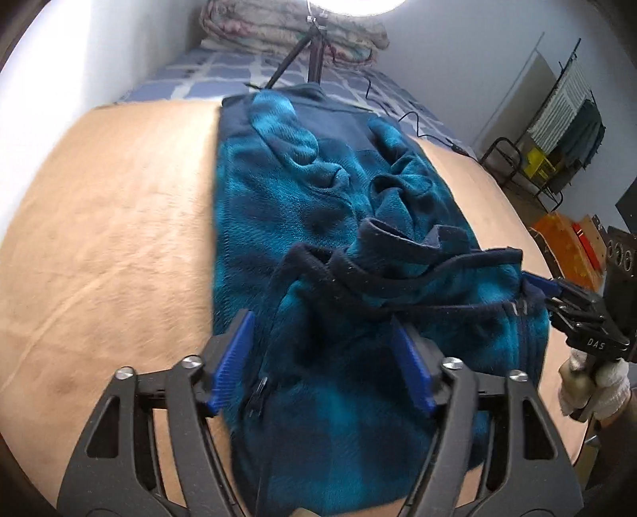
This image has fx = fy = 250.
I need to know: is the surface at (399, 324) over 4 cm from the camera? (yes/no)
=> Yes
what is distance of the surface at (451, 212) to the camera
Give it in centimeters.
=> Around 22.3 cm
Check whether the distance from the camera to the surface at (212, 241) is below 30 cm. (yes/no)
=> Yes
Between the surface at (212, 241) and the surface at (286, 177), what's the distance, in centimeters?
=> Around 7.5 cm
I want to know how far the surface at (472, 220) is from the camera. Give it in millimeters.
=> Around 349 mm
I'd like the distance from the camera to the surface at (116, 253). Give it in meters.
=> Around 0.137 m
